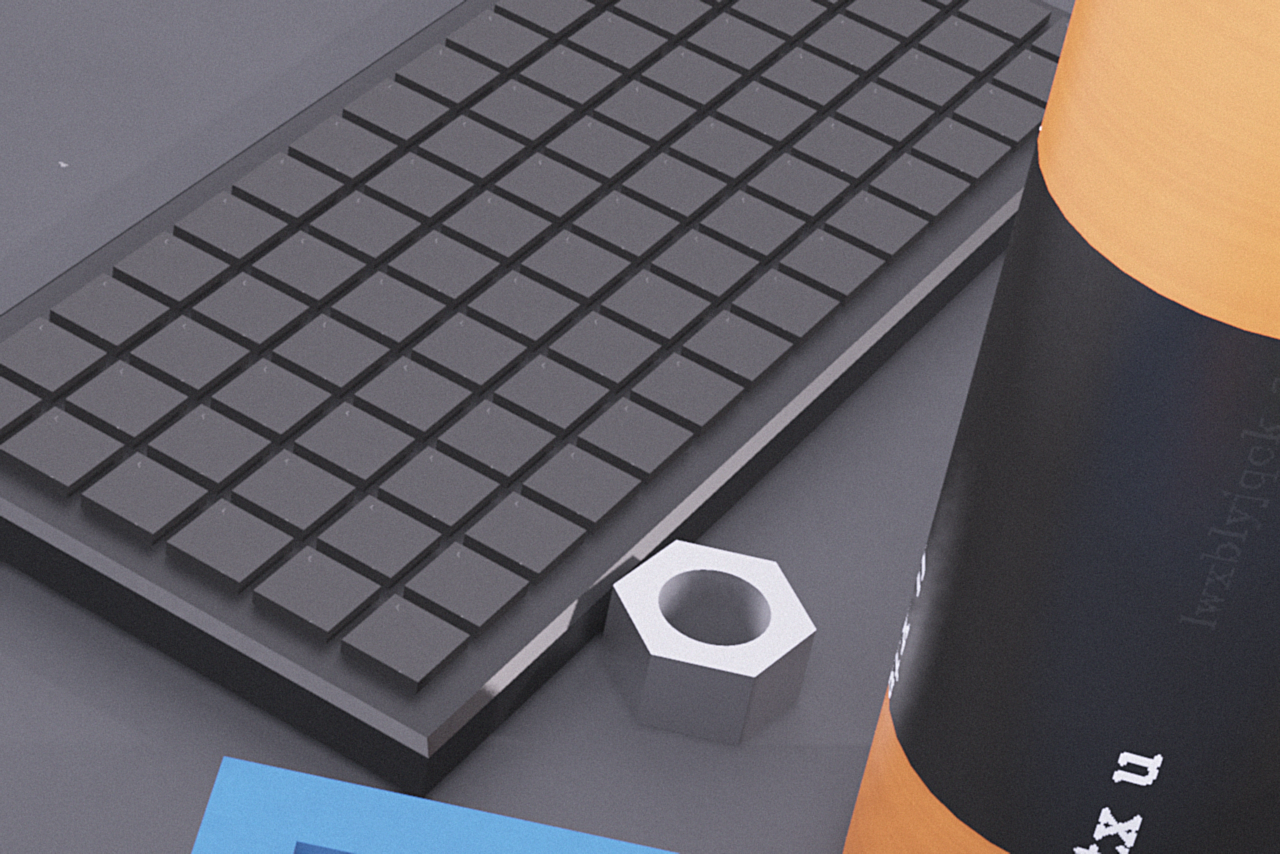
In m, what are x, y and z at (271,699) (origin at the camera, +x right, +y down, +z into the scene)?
(-0.064, 0.047, 0.639)

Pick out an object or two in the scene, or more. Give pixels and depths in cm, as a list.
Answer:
- nut [699,672]: 64.7 cm

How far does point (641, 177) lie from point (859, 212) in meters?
0.046

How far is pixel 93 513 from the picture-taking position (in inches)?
25.83

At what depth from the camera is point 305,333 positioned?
70.2 centimetres

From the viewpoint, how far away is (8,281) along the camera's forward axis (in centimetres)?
72.8

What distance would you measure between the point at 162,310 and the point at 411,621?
0.312 feet

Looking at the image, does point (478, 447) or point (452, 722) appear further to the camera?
point (478, 447)

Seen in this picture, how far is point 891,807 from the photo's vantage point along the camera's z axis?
60.9 cm

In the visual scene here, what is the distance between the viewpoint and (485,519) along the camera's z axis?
0.668m

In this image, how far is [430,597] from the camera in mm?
649

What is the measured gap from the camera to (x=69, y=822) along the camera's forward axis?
61.6cm

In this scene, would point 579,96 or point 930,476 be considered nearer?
point 930,476

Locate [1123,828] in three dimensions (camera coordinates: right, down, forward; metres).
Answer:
(0.075, 0.063, 0.577)

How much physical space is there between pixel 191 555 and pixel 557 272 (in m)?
0.117

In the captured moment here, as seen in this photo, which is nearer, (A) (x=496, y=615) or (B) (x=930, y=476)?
(A) (x=496, y=615)

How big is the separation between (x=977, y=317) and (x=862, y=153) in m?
0.043

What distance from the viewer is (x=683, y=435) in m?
0.696
